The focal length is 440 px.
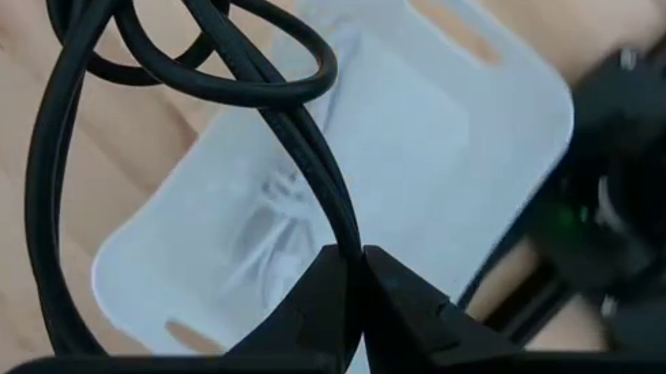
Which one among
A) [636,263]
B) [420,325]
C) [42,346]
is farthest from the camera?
[636,263]

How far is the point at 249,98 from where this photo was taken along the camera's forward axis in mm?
87

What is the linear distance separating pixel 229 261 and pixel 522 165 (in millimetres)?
188

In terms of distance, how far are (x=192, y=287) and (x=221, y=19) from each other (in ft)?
0.645

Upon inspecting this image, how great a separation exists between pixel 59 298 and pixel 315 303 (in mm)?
56

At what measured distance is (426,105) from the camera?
0.267 meters

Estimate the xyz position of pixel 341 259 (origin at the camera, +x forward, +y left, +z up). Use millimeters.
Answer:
(96, -2, -16)

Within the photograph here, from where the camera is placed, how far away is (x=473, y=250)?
0.276m

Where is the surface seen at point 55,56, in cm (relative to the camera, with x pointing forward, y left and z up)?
(23.3, 15.2, 7.1)

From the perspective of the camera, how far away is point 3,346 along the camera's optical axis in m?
0.237

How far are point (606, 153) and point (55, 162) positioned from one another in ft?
0.806

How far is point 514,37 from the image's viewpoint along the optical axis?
0.279 metres

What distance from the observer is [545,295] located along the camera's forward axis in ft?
0.912

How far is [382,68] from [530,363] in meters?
0.239

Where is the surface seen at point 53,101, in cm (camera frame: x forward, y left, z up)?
(8.3, 5.5, 1.7)

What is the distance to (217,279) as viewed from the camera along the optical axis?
0.255 meters

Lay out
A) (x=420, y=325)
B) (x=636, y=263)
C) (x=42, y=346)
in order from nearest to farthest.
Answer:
(x=420, y=325), (x=42, y=346), (x=636, y=263)

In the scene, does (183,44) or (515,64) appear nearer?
(183,44)

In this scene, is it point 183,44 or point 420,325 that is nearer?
point 420,325

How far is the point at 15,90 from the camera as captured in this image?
0.230 meters

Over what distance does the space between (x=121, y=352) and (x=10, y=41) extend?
0.602ft

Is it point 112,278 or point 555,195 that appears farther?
point 555,195

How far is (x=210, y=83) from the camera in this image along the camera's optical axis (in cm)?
8.5
